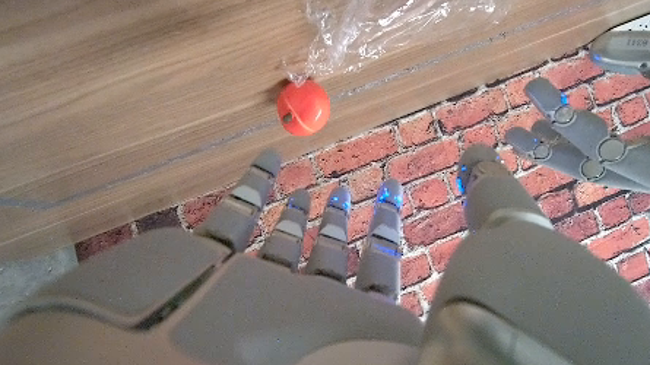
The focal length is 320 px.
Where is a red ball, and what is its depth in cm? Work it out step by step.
Location: (303, 105)
Edges: (278, 108), (329, 108)
Apparent span = 329 - 278 = 51 px
True span: about 5.5 cm
Depth = focal length * true span / apparent span = 320 * 5.5 / 51 = 34.5 cm
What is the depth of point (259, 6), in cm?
22.9
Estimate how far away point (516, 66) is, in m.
0.720
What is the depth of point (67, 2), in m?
0.170
